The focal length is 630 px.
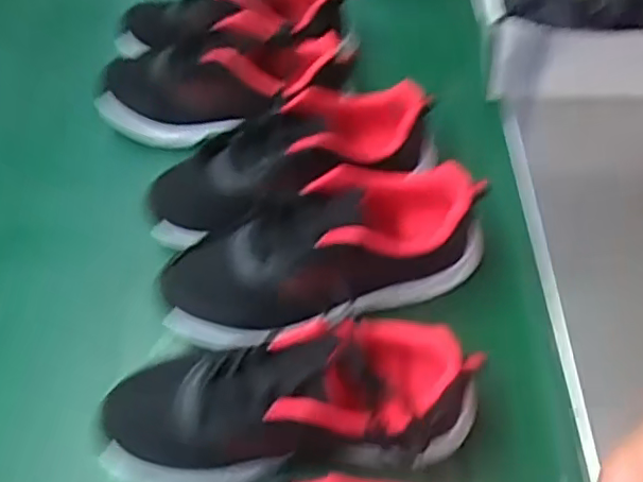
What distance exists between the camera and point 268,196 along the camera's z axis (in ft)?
1.602

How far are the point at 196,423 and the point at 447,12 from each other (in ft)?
1.792

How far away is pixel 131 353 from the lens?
50.0 centimetres

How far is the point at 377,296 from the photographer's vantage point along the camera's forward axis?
0.496 meters

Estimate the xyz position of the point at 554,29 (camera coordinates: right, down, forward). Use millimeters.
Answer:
(199, -181, 536)

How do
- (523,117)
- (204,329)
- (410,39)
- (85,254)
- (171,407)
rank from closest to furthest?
(171,407) < (204,329) < (85,254) < (523,117) < (410,39)

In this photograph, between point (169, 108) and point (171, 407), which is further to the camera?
point (169, 108)

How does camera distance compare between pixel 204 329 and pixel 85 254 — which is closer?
pixel 204 329

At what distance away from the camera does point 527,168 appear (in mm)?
653

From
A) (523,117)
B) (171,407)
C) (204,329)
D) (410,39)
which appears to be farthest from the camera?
(410,39)

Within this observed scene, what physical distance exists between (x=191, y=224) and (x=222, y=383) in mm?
173

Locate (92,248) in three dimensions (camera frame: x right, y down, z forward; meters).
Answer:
(-0.202, 0.007, 0.554)

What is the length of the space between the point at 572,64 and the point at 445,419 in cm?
34.1

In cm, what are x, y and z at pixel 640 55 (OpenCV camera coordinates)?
(27.9, -16.2, 54.8)

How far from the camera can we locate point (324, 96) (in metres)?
0.540

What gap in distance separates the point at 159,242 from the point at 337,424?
0.254m

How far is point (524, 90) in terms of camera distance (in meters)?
0.596

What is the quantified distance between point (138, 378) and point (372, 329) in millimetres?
178

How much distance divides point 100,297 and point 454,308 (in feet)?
0.946

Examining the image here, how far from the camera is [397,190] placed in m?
0.502

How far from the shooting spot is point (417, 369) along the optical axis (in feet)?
1.364

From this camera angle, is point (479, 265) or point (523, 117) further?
point (523, 117)

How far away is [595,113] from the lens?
60.9 cm
